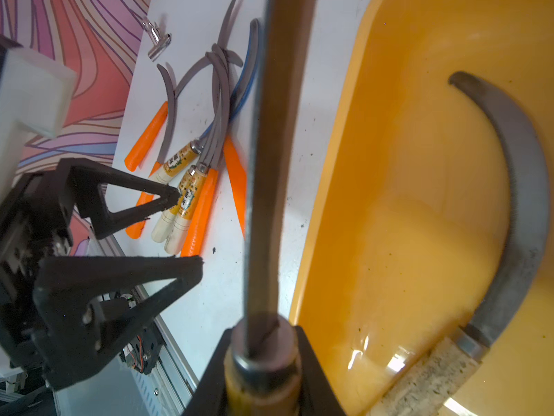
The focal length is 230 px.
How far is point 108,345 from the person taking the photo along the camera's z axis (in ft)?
0.427

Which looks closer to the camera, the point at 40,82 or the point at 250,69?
the point at 40,82

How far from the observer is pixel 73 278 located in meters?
0.105

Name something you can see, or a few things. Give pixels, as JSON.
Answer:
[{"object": "held sickle", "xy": [268, 162]}]

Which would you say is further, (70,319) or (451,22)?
(451,22)

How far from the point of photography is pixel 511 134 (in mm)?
146

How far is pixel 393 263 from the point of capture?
0.594 ft

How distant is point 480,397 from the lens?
0.149m

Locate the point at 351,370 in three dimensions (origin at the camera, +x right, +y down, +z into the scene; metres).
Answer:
(0.061, 0.125, 0.195)

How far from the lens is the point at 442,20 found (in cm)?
16.2

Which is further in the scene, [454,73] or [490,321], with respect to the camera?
[454,73]

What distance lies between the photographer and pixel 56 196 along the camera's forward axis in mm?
146

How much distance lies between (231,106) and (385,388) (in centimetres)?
31.8

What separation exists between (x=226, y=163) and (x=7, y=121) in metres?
0.205

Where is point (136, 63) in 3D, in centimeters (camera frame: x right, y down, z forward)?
(-31.9, -30.4, 51.2)

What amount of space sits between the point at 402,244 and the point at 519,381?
90mm

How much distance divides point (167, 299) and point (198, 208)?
174mm

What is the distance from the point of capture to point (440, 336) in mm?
162
